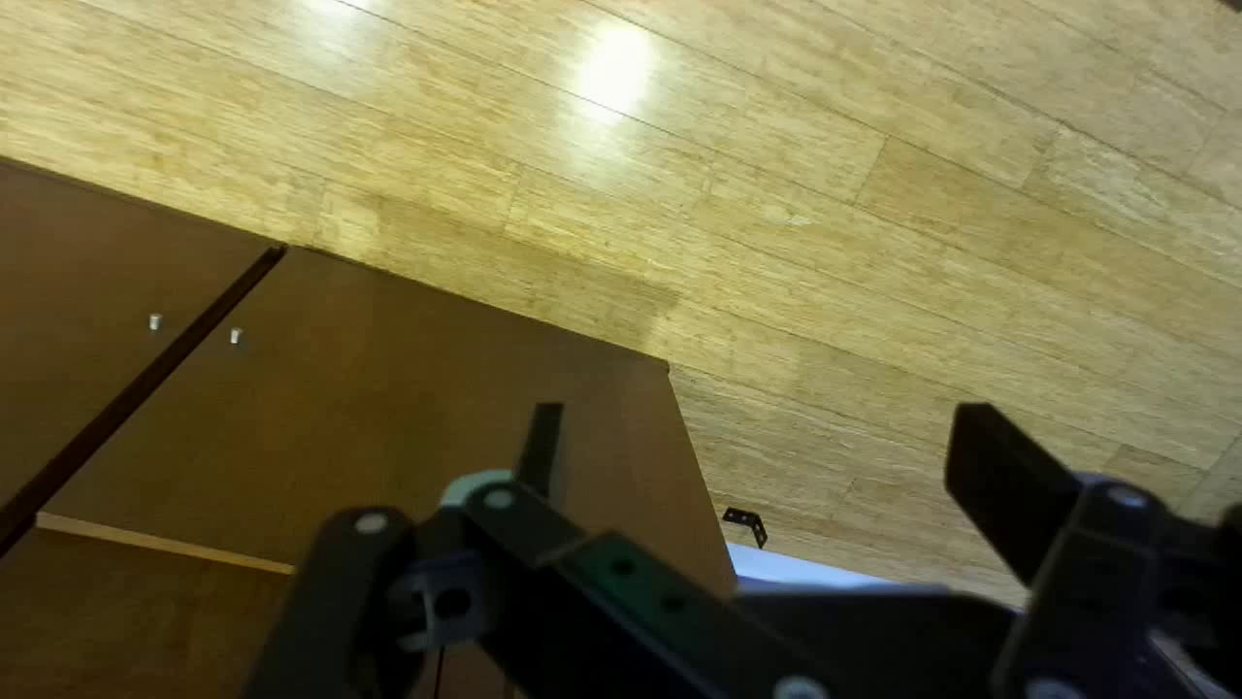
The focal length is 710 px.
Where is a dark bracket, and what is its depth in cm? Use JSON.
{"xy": [755, 522], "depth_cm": 172.2}
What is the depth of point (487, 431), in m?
0.977
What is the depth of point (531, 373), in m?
1.185
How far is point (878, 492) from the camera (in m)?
1.734
